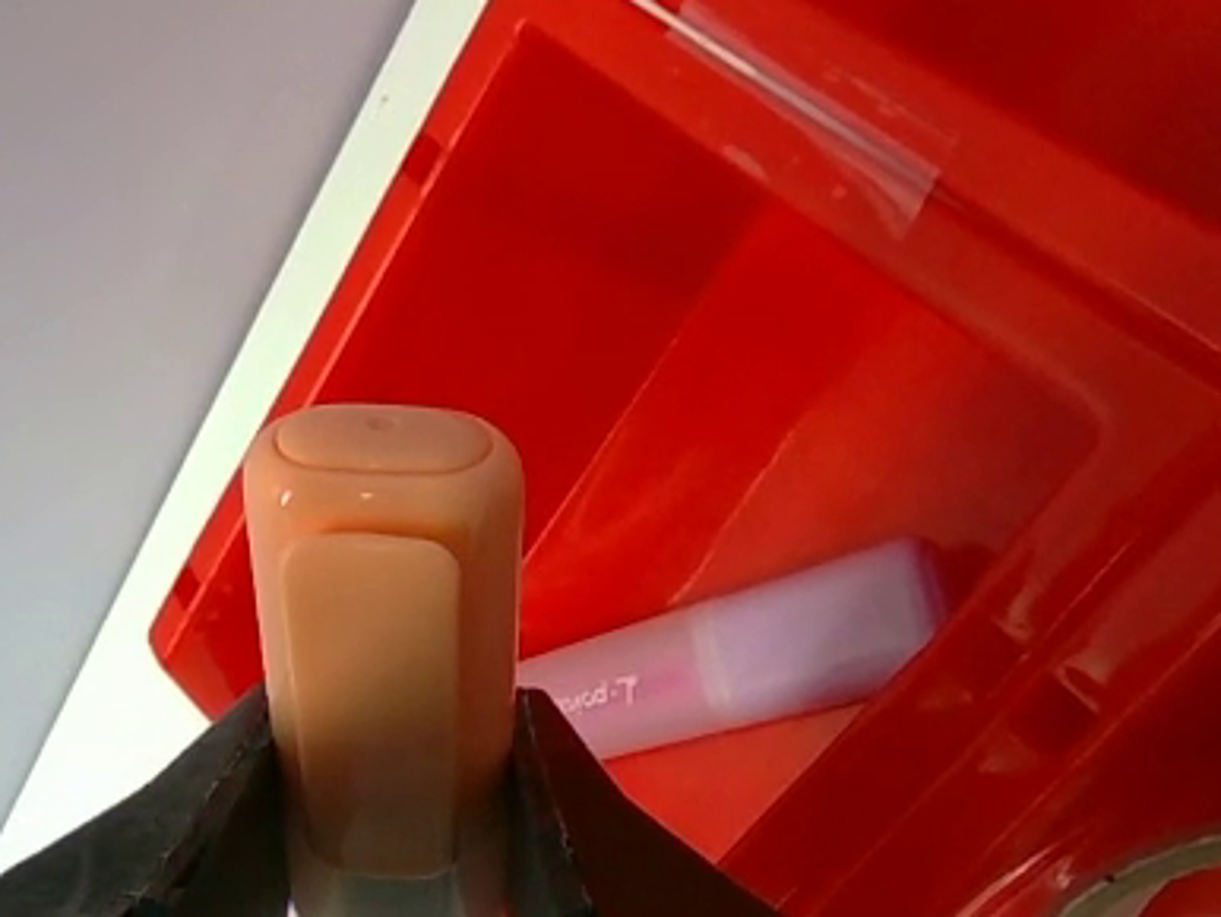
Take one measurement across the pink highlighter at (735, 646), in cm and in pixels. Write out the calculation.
Real size ≈ 2.3 cm
Edges: (720, 598), (759, 722)
Apparent size = √((759 - 720)² + (722 - 598)²) = 130 px
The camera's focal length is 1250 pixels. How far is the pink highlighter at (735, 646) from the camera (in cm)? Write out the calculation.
Depth = focal length × real size / apparent size = 1250 × 2.3 / 130 = 22.1 cm
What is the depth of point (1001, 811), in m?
0.13
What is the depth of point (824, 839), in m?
0.14
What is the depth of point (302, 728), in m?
0.11
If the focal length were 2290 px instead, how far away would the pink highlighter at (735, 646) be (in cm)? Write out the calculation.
Depth = focal length × real size / apparent size = 2290 × 2.3 / 130 = 40.5 cm
